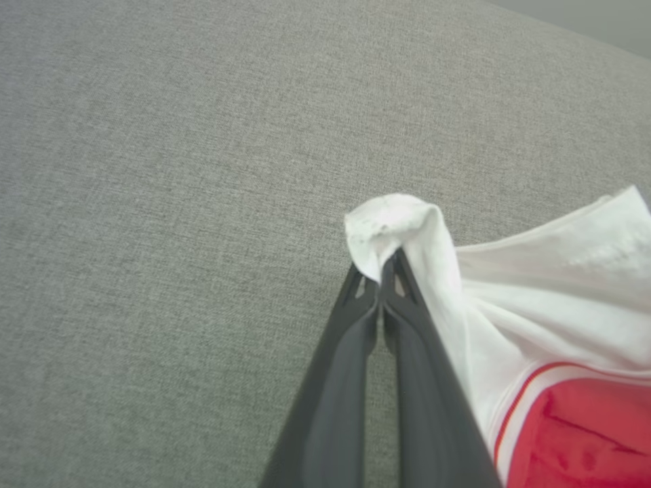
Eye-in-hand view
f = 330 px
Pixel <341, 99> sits 0.196 m from the camera.
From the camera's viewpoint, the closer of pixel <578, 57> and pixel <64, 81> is pixel <64, 81>.
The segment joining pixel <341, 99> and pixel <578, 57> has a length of 0.231 m.
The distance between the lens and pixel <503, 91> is 0.214 m.
